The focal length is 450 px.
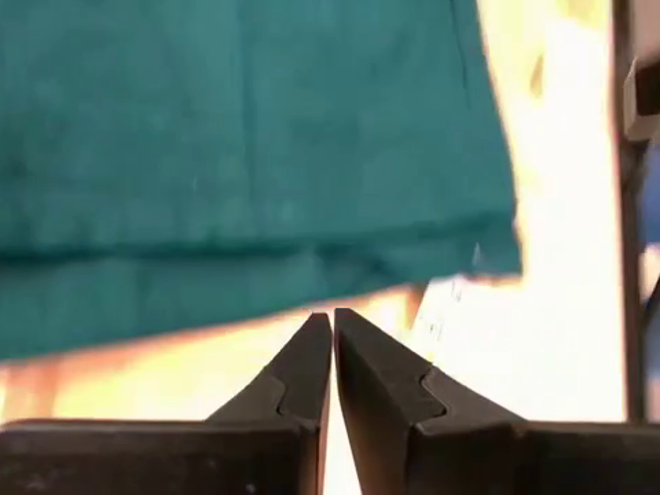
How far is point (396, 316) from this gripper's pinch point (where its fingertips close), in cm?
8.2

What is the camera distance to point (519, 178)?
228 millimetres

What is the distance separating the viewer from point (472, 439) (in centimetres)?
4.5

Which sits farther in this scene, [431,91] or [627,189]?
[627,189]

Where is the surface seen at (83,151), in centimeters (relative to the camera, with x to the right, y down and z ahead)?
(-8.2, -3.2, 14.1)

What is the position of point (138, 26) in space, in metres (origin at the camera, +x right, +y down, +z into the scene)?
(-0.069, -0.079, 0.154)

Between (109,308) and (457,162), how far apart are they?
15.6 centimetres

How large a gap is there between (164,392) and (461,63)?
0.632 feet

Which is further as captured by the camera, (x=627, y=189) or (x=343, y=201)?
(x=627, y=189)

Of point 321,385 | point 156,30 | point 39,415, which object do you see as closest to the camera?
point 321,385

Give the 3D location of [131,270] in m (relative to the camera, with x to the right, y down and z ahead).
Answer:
(-0.067, 0.008, 0.145)

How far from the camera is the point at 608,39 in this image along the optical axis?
0.274 meters

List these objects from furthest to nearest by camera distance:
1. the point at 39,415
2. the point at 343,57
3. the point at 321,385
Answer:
the point at 343,57, the point at 39,415, the point at 321,385

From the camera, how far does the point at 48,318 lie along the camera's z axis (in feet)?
0.437

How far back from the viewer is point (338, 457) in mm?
168

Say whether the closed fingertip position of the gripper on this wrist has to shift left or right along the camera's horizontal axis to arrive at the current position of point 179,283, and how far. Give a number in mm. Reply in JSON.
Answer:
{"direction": "left", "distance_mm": 54}

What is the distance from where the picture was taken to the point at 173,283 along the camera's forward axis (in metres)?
0.151

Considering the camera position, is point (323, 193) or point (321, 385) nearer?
point (321, 385)

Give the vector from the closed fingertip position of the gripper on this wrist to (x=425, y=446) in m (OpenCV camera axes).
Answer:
(0.010, 0.004, -0.055)

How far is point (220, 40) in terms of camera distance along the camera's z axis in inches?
6.56

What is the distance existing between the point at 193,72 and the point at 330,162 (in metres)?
0.062

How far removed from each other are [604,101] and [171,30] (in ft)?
0.781

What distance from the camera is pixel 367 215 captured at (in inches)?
7.16

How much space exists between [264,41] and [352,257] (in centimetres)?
9.3

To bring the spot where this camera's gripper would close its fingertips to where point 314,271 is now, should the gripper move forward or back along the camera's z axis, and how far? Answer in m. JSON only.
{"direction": "forward", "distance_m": 0.064}

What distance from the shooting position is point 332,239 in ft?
0.573

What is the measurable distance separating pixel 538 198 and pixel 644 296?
8.4 centimetres
